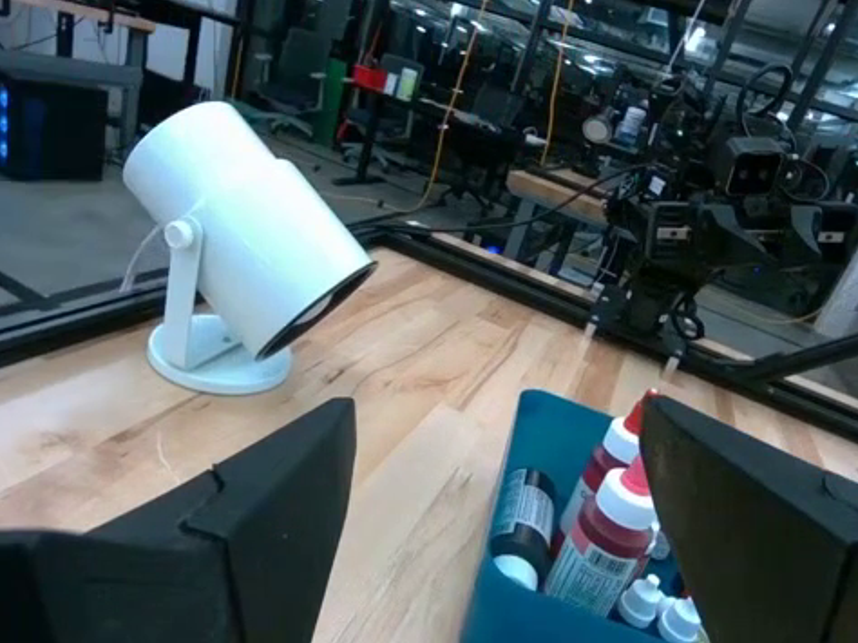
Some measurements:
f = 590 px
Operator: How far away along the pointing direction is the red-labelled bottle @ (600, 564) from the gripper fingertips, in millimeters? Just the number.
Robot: 128
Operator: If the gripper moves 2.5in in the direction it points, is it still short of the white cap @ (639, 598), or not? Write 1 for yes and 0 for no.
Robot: 1
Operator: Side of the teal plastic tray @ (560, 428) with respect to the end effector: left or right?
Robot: right
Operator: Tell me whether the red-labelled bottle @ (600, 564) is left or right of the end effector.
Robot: right
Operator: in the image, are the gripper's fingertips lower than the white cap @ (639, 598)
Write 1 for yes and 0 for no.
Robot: 0
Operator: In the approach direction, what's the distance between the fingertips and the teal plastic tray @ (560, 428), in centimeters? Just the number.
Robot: 26.1
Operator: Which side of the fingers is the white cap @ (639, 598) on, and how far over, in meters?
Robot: right by 0.086
